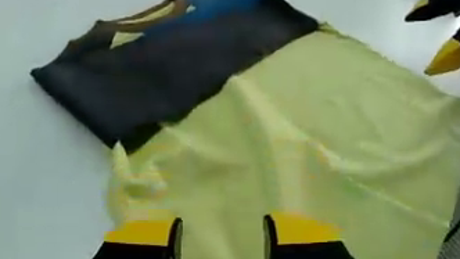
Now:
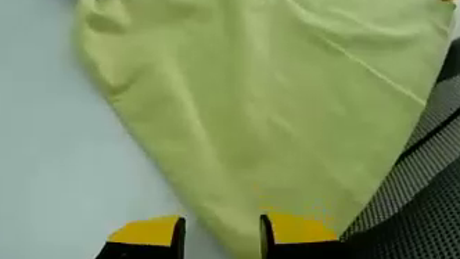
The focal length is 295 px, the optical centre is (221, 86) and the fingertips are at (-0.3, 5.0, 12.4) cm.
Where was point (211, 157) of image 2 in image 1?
out of view
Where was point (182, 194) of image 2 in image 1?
out of view
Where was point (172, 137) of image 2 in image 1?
out of view
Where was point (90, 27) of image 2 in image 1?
[127, 194]
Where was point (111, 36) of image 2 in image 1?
[148, 202]
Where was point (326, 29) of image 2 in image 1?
[354, 172]
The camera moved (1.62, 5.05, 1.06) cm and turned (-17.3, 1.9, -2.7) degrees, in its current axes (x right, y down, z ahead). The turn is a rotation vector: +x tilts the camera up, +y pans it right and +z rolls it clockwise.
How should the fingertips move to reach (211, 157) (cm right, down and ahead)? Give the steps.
In image 1: out of view, so can't triangulate
Estimated depth ≈ 15.3 cm
Right of the camera = (x - centre x) × depth / focal length = (211 - 221) × 15.3 / 295 = -0.5 cm
Down from the camera = (y - centre y) × depth / focal length = (157 - 86) × 15.3 / 295 = 3.7 cm
Offset = (right, down, depth) - fingertips = (-0.5, 3.7, 15.3) - (-0.3, 5.0, 12.4) = (-0.2, -1.3, 2.9) cm
Between the fingers? no
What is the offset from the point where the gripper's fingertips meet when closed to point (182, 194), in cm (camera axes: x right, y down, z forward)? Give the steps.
In image 1: out of view, so can't triangulate
Estimated depth ≈ 14.1 cm
Right of the camera ≈ -2.0 cm
Down from the camera ≈ 5.5 cm
Offset = (right, down, depth) - fingertips = (-2.0, 5.5, 14.1) - (-0.3, 5.0, 12.4) = (-1.7, 0.5, 1.7) cm
Between the fingers? no
